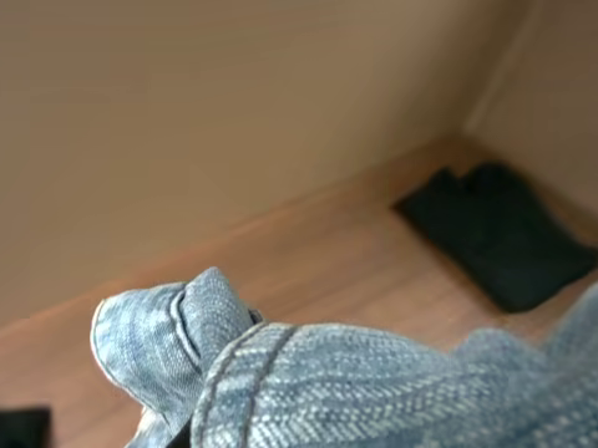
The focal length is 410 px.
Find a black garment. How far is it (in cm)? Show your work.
Location: (481, 215)
Endpoints: (436, 173), (560, 288)
Size in pixels = √((560 − 436)² + (288 − 173)²) = 169 px
Real size ≈ 33.8 cm
Depth = focal length × real size ÷ size in pixels = 410 × 33.8 ÷ 169 = 82.0 cm
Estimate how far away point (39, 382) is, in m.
0.628
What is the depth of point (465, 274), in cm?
74.8
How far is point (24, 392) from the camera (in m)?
0.618
